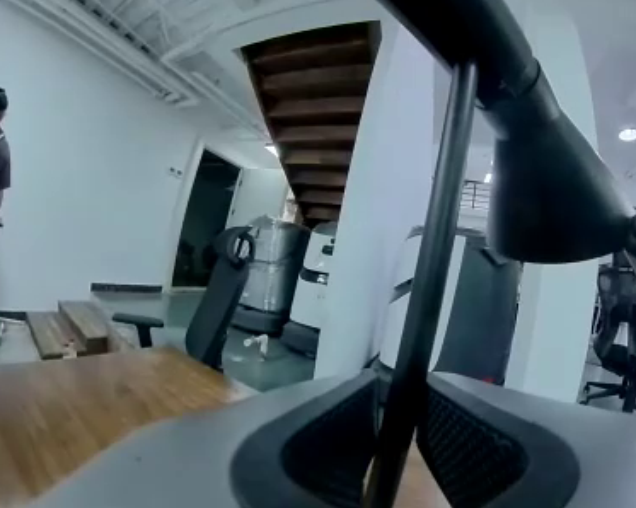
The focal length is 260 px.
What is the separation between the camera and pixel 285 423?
0.074 meters

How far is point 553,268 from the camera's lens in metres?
0.607

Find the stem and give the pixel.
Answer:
(427, 312)

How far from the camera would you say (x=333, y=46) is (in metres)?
1.784

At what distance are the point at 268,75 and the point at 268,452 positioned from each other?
297.6 centimetres

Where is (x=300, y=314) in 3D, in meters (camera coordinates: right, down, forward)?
(-0.147, 0.487, 2.118)

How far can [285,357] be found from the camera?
6.463 feet

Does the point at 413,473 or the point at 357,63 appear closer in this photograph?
the point at 413,473

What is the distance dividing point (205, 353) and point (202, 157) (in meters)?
3.618

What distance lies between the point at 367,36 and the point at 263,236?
1957 mm

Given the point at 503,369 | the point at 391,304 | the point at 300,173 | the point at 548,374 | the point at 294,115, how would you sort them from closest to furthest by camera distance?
the point at 548,374
the point at 503,369
the point at 391,304
the point at 294,115
the point at 300,173

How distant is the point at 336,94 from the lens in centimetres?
225.5

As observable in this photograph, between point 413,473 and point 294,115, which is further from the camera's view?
point 294,115

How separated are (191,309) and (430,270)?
3.329 metres

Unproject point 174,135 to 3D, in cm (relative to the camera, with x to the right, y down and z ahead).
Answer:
(-196.1, -150.9, 325.4)

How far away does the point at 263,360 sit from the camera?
73.25 inches

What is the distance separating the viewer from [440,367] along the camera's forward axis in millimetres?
1128

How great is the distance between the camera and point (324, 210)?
138.49 inches
